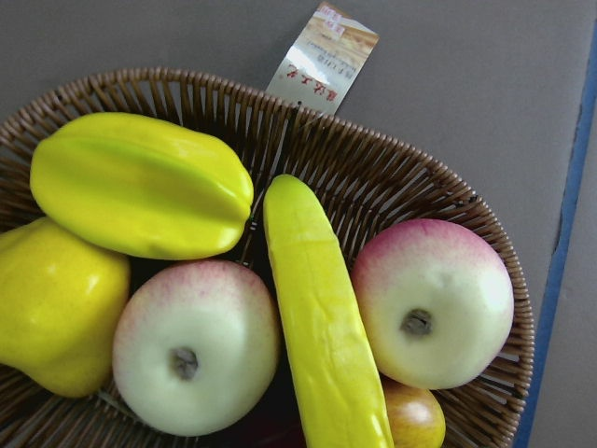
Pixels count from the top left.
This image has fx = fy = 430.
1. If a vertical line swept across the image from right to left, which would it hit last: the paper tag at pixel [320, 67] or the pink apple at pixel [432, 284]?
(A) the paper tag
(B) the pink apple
(A)
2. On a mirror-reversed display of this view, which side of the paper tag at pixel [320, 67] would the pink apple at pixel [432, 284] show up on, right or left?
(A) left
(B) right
(A)
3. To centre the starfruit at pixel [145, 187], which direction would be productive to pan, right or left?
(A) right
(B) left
(B)
